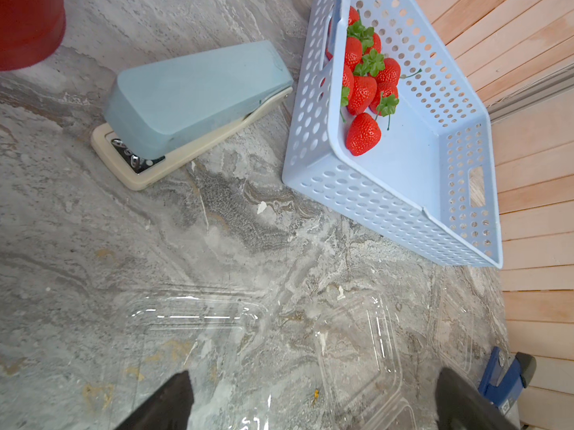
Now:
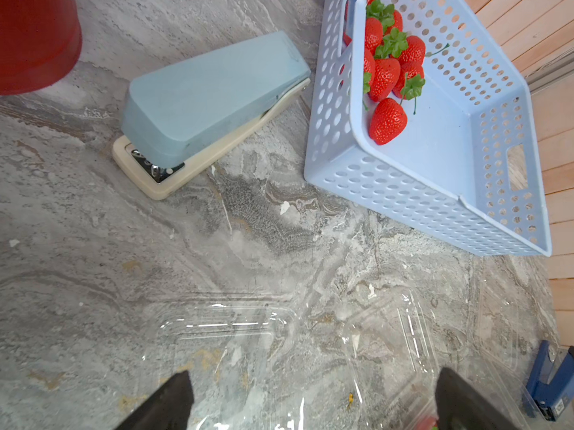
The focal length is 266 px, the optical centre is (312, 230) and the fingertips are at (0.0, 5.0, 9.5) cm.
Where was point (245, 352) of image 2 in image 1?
[215, 345]
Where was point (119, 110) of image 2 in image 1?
[101, 99]
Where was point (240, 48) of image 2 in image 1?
[227, 52]
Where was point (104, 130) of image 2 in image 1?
[84, 117]
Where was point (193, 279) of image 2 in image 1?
[167, 271]
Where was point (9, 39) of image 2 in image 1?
out of view
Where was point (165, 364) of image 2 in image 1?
[133, 353]
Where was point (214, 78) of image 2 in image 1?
[201, 78]
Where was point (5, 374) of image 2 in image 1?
out of view
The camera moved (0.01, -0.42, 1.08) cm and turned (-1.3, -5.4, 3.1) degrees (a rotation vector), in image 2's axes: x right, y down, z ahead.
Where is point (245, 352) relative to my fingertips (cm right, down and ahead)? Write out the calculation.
In image 1: (215, 345)
Lens distortion: small
Corrected for the turn = (215, 345) rotated by (1.3, 5.4, -3.1) degrees = (249, 339)
Parallax in y = 339 - 352 = -13 px
Pixels from centre = 339 - 230 = 109 px
Depth = (focal length * move down - pixels from centre * move ahead) / parallax = (266 * (-0.42) - 109 * 1.08) / (-13) = (-111.72 - 117.72) / (-13) = -229.44 / (-13) = 17.6 cm
Right of the camera ≈ -4.5 cm
Down from the camera ≈ 7.6 cm
From the fingertips = (right, down, depth) - fingertips = (-4.5, 7.6, 17.6) - (0.0, 5.0, 9.5) = (-4.5, 2.6, 8.1) cm
Is that point where the fingertips would close? no
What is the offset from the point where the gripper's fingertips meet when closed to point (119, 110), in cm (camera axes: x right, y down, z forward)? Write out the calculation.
In image 1: (101, 99)
Lens distortion: small
Corrected for the turn = (101, 99) rotated by (1.3, 5.4, -3.1) degrees = (131, 111)
Parallax in x = 131 - 119 = 12 px
Pixels from centre = 131 - 312 = -181 px
Depth = (focal length * move right - pixels from centre * move ahead) / parallax = (266 * 0.01 - (-181) * 1.08) / 12 = (2.66 - (-195.48)) / 12 = 198.14 / 12 = 16.5 cm
Right of the camera ≈ -12.0 cm
Down from the camera ≈ -7.0 cm
From the fingertips = (right, down, depth) - fingertips = (-12.0, -7.0, 16.5) - (0.0, 5.0, 9.5) = (-12.0, -12.0, 7.0) cm
Is that point where the fingertips would close? no
